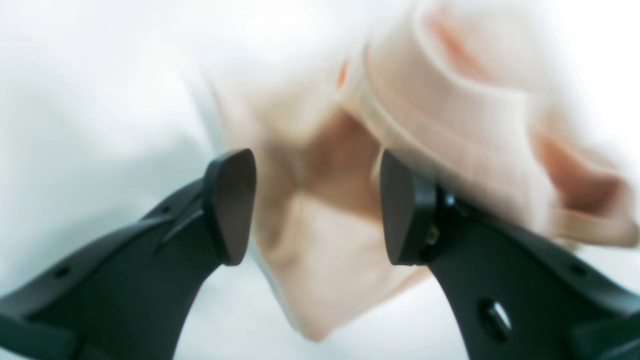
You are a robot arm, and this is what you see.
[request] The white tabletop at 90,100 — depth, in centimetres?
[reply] 16.0
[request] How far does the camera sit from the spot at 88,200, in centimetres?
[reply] 15.6
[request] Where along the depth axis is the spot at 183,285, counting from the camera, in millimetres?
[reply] 77
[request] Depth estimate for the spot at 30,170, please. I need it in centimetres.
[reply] 15.1
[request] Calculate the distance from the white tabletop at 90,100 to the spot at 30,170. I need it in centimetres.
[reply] 5.1
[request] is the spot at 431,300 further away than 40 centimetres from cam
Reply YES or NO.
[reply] NO
